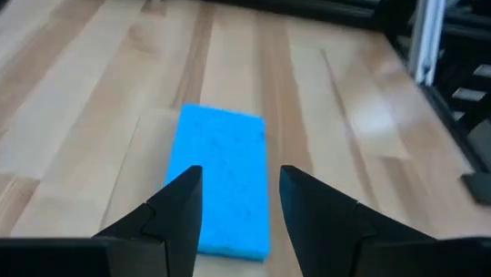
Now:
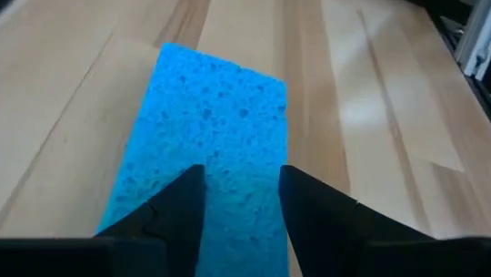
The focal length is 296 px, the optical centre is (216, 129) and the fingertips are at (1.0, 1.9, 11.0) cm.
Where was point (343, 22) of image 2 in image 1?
[309, 62]
